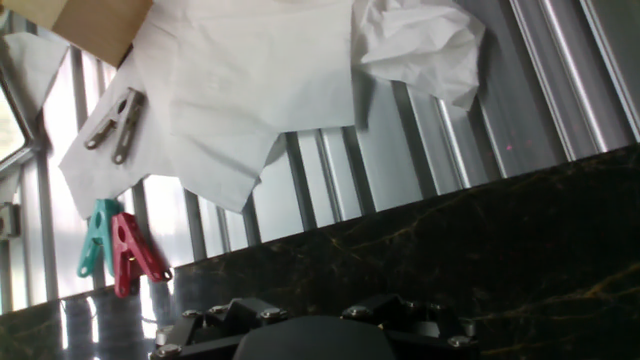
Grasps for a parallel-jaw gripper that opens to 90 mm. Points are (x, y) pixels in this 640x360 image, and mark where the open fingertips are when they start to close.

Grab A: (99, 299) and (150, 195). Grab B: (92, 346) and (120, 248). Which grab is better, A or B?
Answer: A

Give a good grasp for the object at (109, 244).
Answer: [[98, 305], [149, 188]]

